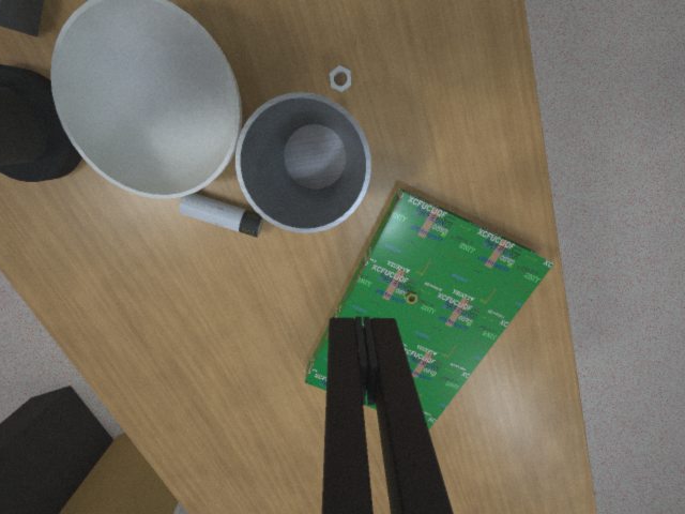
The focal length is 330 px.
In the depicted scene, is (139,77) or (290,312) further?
(290,312)

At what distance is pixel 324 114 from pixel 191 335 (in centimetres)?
27.0

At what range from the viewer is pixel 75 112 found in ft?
0.780

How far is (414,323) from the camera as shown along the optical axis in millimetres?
314

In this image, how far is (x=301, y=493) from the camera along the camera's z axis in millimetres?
438

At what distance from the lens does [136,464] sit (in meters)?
1.235

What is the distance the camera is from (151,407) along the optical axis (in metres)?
0.389

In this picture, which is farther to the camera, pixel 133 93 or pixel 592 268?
pixel 592 268

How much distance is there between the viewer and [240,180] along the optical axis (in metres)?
0.207

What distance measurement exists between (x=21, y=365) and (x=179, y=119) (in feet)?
5.509

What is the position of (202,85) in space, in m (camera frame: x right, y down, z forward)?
(-0.113, -0.138, 0.262)

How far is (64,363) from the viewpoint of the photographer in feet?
4.312

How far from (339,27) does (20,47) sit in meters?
0.256

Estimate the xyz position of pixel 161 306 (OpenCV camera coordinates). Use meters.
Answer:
(-0.191, 0.052, 0.340)

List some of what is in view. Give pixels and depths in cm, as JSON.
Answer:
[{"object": "bowl", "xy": [146, 96], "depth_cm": 26.6}, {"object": "cup", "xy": [303, 162], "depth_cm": 28.3}, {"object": "nut", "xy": [413, 300], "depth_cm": 30.1}, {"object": "book", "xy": [447, 288], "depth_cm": 30.0}, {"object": "battery", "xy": [222, 214], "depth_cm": 28.3}]

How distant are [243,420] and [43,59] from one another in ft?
1.310

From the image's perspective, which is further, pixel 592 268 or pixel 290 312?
pixel 592 268

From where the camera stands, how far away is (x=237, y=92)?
223mm
